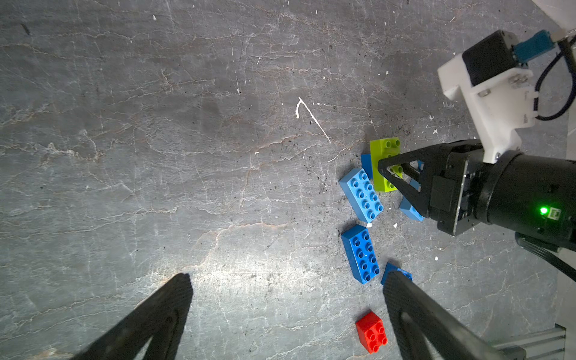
In this image, is the small blue brick seen at [357, 241] narrower than 7 cm? (yes/no) Answer: Yes
What's the range from the camera to the lime-green long lego brick seen at [385, 148]? Answer: Approximately 25.7 cm
